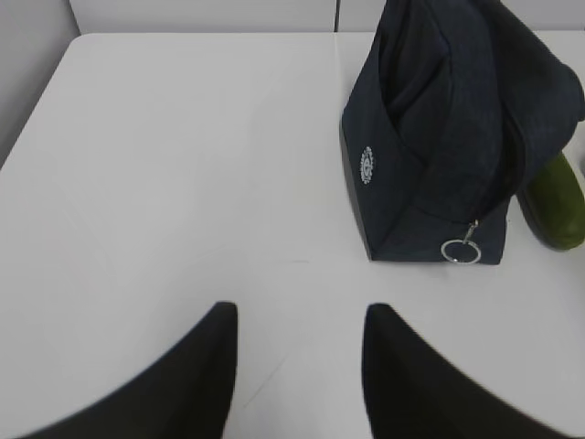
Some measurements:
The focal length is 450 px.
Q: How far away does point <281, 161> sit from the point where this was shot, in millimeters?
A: Approximately 503 mm.
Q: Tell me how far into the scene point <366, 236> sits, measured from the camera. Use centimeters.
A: I'd say 42.0 cm.
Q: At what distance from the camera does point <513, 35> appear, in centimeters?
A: Somewhere near 30.1 cm.
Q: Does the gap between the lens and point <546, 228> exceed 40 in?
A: No.
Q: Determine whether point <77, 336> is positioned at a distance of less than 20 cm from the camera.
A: No.
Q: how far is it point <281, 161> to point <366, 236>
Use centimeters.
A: Close to 14.0 cm.
